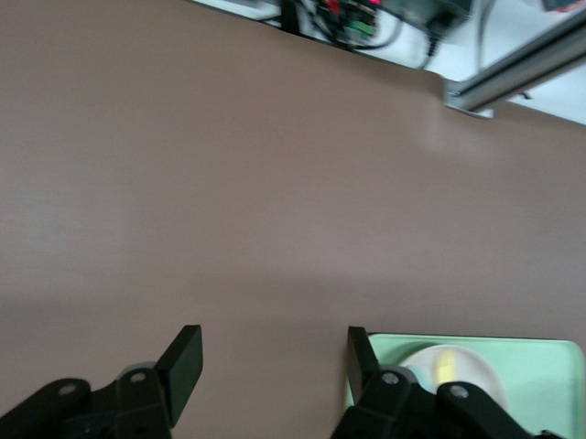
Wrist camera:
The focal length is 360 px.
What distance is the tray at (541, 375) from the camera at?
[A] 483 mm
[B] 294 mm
A
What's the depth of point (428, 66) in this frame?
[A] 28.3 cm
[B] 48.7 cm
B
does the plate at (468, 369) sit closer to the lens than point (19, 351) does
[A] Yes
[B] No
B
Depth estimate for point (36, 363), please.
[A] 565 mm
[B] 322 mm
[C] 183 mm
B
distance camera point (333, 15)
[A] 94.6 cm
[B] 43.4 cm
B
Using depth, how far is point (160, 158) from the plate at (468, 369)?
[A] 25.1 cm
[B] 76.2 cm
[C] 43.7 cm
C
